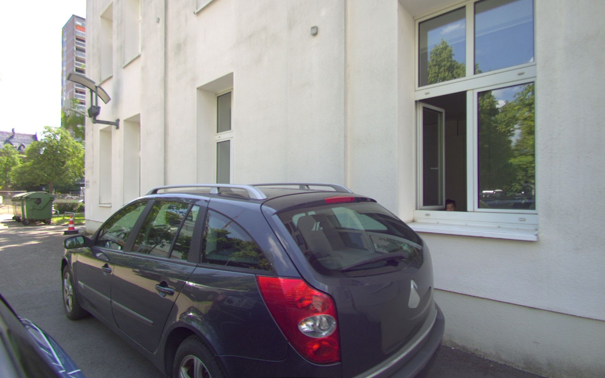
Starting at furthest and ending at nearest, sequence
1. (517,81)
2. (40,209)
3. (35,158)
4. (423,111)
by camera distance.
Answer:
(35,158) → (40,209) → (423,111) → (517,81)

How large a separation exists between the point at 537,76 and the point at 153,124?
672cm

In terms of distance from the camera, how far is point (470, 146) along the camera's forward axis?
3036 millimetres

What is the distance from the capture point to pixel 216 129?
241 inches

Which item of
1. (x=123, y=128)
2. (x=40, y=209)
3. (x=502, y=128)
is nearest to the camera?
(x=502, y=128)

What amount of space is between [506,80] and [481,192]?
1032mm

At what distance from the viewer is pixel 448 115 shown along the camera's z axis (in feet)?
12.4

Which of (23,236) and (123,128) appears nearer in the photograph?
(123,128)

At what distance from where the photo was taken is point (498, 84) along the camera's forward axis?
9.81ft

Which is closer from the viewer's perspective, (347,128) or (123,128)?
(347,128)

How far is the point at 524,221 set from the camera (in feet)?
9.27

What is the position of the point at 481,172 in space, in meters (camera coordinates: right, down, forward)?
(1.79, -0.15, 3.06)

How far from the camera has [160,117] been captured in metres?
6.69

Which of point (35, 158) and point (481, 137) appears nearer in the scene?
point (481, 137)

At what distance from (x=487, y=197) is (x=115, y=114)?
30.5ft

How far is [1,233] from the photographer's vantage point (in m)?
10.7

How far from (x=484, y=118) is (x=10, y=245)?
11.0 m

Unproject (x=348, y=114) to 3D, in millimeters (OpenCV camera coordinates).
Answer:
(561, -800, 3512)

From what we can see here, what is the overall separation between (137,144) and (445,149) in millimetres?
7843

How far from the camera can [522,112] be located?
22.1ft

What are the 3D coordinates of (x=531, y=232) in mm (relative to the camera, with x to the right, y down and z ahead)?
(1792, 331, 2415)

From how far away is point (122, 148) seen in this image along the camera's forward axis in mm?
8480

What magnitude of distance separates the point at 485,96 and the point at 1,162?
7409cm
